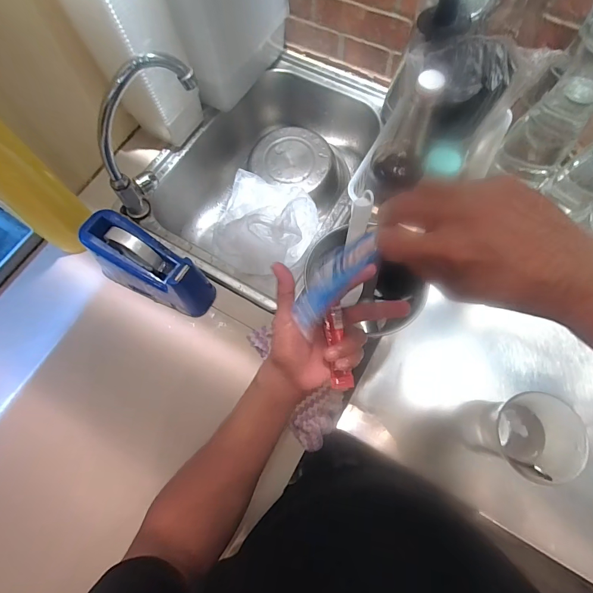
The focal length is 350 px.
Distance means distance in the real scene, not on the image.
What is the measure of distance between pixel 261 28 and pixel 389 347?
0.64m

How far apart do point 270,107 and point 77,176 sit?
0.45 metres

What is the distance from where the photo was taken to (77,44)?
0.54 m

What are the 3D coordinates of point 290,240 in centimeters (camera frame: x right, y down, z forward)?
(-0.9, -9.4, 58.0)

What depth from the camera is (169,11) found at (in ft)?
1.76

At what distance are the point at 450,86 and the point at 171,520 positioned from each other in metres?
0.58

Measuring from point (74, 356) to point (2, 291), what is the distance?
175mm

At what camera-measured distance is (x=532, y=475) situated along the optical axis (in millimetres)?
298

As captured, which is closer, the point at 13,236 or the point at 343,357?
the point at 343,357

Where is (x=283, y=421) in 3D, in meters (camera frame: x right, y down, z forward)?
(-0.013, 0.130, 0.360)

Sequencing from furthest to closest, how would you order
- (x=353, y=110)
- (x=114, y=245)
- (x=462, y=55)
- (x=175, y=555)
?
(x=353, y=110), (x=114, y=245), (x=462, y=55), (x=175, y=555)

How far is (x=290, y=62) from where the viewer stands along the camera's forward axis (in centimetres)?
76.1

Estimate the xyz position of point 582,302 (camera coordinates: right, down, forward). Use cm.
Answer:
(15.7, 0.3, 19.0)

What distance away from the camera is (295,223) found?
575mm

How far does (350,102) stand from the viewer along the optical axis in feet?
2.43

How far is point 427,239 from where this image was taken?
203 mm

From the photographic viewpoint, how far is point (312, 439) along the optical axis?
49.7 centimetres

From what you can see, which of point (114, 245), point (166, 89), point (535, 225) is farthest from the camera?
point (166, 89)

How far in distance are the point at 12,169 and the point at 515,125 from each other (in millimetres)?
740

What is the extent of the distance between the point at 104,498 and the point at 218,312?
40.4 cm

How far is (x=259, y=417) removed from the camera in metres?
0.35

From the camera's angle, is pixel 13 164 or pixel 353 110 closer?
pixel 13 164

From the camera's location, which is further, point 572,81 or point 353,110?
point 353,110
